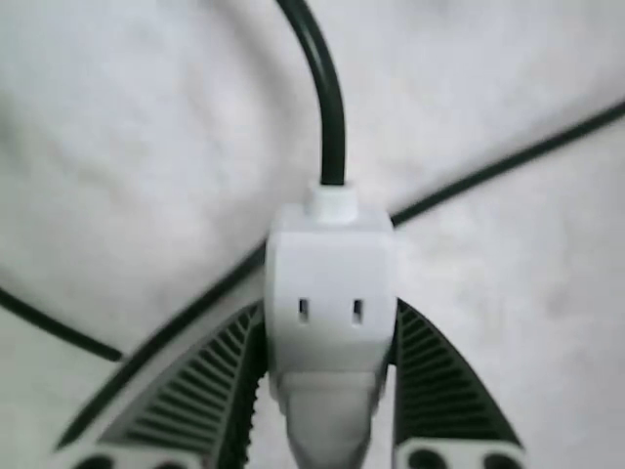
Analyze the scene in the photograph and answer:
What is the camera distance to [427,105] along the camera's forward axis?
4.67 inches

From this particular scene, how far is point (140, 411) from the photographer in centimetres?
8.6

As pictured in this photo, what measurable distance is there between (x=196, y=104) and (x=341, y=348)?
0.074 m

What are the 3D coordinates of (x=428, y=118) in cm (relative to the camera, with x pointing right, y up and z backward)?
(3.3, 3.0, -12.0)

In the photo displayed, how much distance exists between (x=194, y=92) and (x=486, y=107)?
0.078 m

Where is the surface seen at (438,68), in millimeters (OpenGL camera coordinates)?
(34, 42, -115)

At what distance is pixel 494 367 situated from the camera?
15.1 cm

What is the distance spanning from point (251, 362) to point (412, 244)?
0.195ft

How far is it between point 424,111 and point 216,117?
57 mm

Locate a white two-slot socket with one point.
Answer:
[330,283]

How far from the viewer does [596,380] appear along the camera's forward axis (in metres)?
0.152

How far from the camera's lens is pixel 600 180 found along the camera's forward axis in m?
0.123

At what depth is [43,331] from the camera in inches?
5.79

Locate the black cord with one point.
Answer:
[328,99]

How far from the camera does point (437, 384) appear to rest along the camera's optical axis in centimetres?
9.3

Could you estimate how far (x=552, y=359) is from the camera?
0.488 ft
